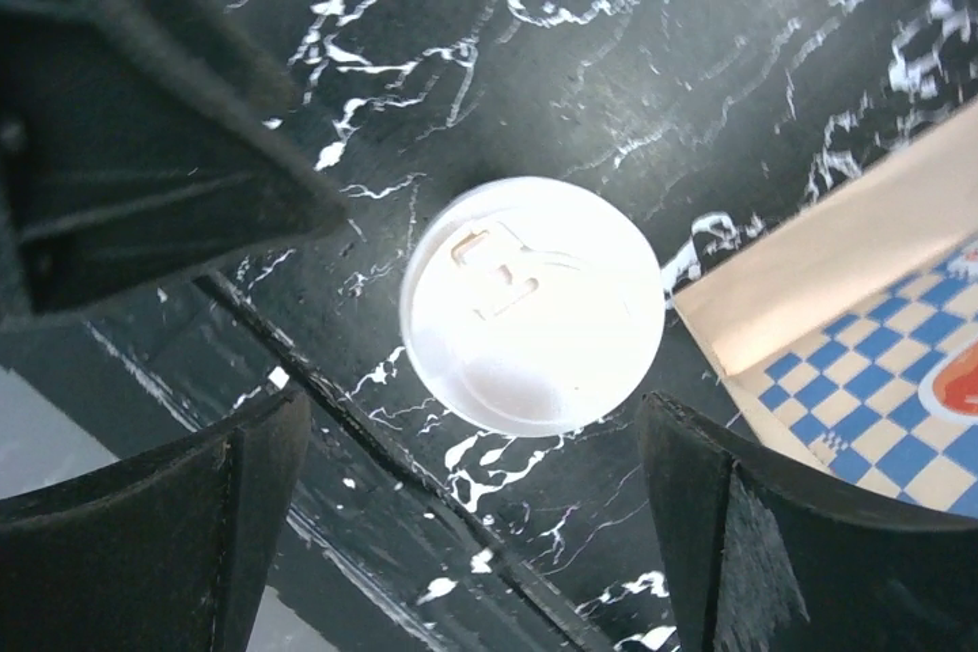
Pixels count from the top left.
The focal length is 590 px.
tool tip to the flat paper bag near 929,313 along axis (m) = 0.032
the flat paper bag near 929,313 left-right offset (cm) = 13.6 to the right
